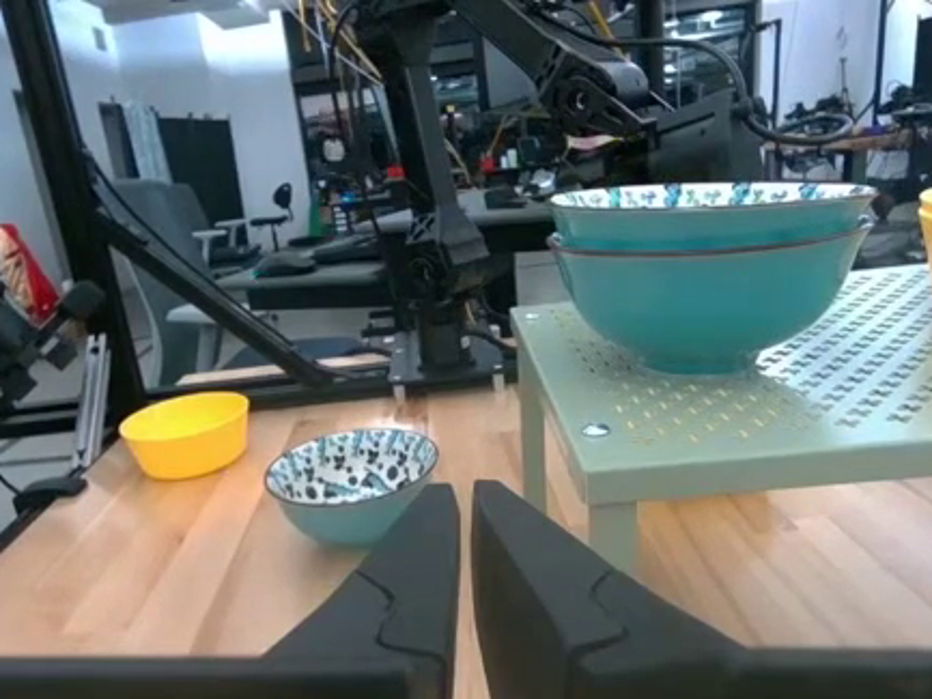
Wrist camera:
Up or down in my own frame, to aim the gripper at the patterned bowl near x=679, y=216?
Up
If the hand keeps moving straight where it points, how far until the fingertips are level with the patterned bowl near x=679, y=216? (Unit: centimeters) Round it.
14 cm
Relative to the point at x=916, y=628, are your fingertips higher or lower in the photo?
Higher
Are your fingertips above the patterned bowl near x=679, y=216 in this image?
No
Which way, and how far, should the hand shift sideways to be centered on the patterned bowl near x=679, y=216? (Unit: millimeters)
Right by 81 mm
